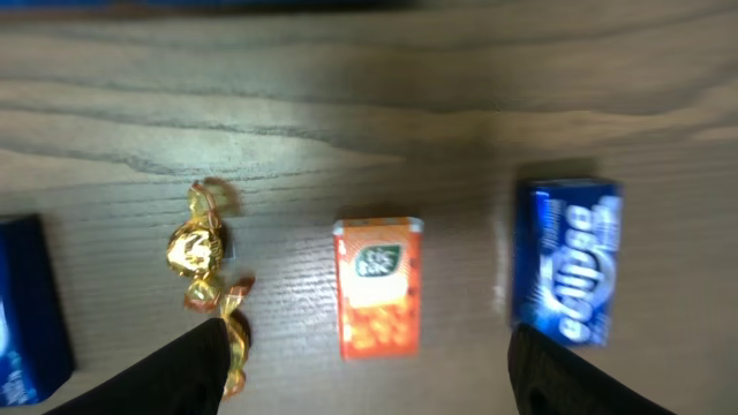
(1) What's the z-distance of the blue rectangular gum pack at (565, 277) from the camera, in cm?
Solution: about 15.9cm
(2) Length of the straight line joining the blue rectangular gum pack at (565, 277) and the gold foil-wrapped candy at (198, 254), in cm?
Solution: about 15.5cm
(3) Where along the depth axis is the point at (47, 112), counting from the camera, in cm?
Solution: about 14.8cm
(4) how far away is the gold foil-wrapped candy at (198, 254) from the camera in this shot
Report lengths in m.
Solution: about 0.154m
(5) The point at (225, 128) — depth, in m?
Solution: about 0.157m
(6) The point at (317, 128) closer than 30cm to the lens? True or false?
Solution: true
